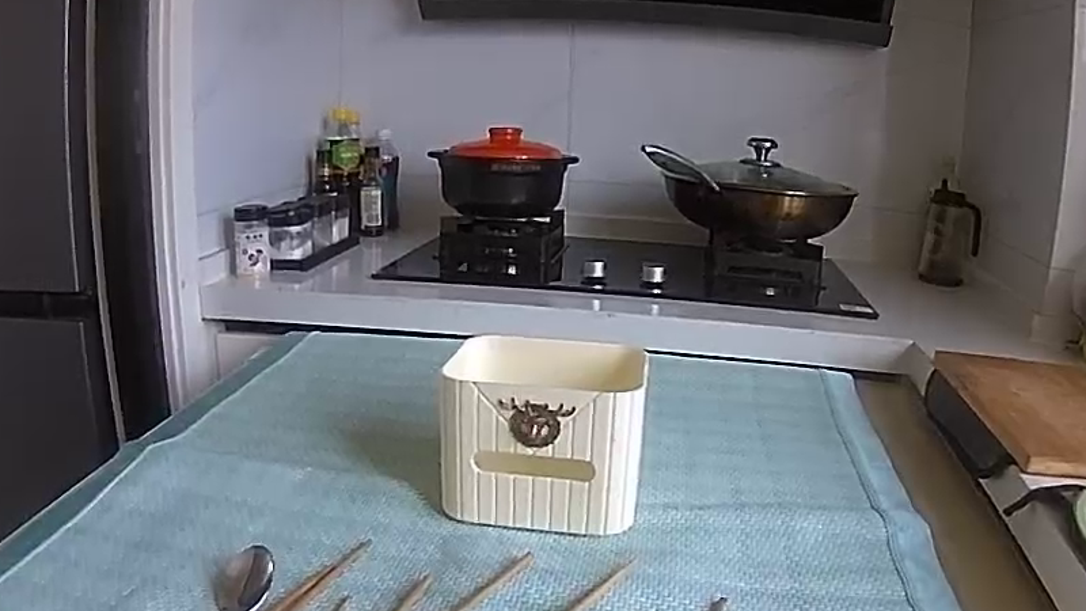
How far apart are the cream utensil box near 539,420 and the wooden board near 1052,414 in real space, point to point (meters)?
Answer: 0.531
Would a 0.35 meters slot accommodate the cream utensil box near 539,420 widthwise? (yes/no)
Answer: Yes.
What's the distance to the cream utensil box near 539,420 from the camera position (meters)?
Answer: 0.646
